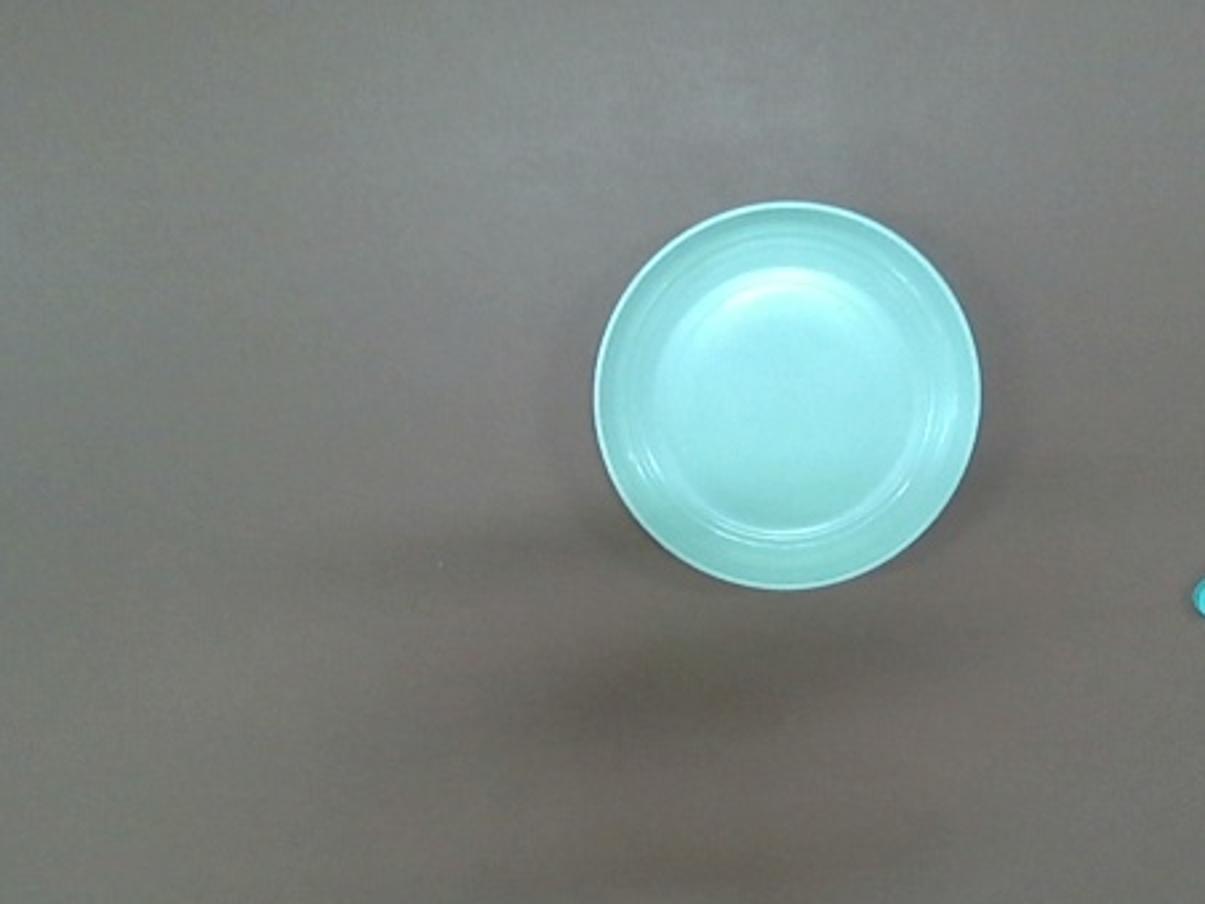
To fit around the green plate @ [787, 398], the fingers should spread 7.8 inches.
